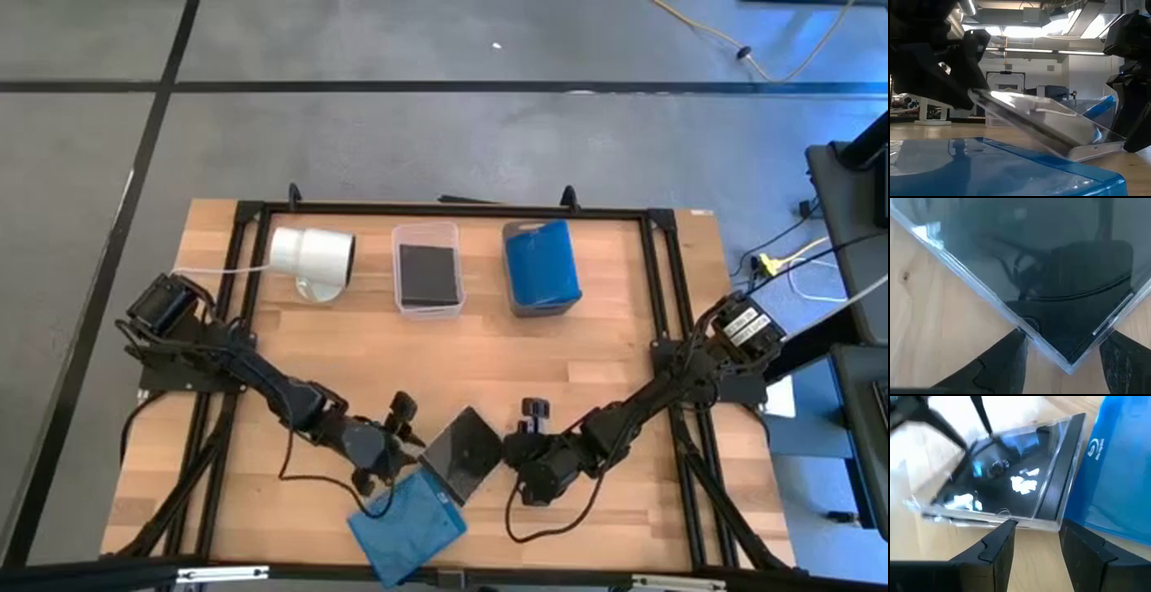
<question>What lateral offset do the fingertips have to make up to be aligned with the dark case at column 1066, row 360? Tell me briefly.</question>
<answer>For the dark case at column 1066, row 360: 0.1 centimeters to the right.</answer>
